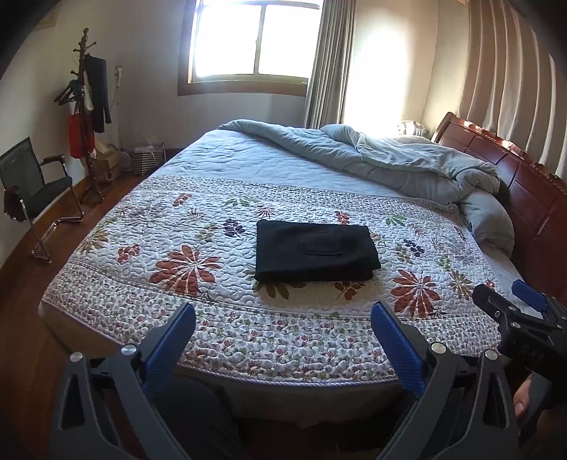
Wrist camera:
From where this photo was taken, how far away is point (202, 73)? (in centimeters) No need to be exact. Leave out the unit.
168
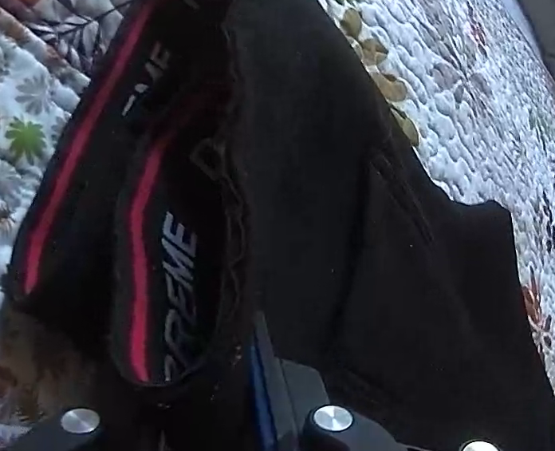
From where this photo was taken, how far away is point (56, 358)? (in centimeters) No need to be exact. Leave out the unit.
13
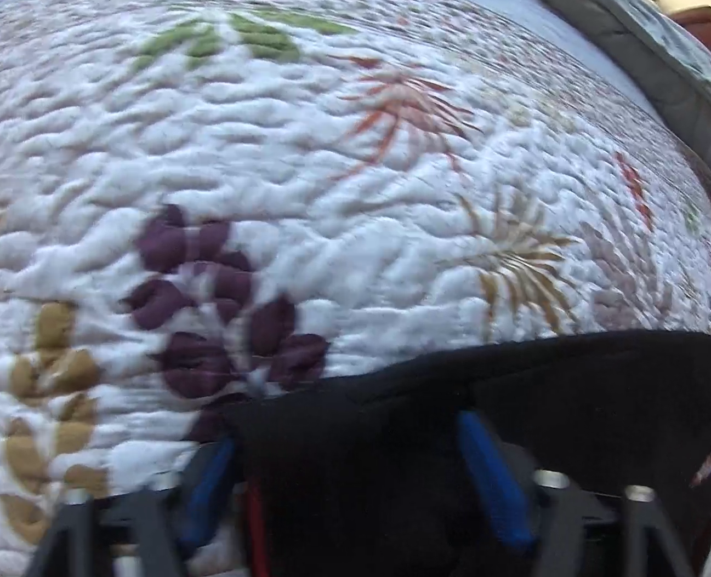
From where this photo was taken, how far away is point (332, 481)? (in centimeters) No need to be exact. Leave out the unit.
9
